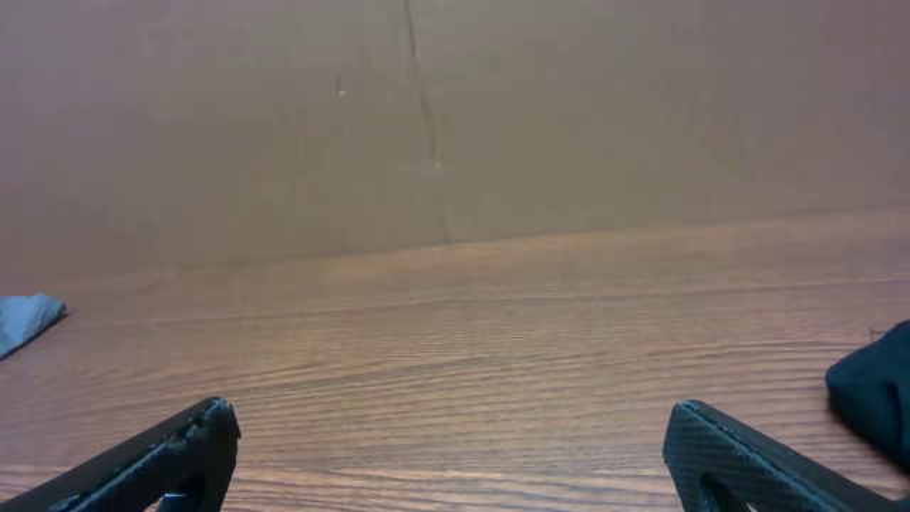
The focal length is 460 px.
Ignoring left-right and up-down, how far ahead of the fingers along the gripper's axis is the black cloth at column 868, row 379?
Around 0.147m to go.
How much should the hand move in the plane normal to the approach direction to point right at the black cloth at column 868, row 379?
The gripper should go 0.248m to the right and 0.110m down.
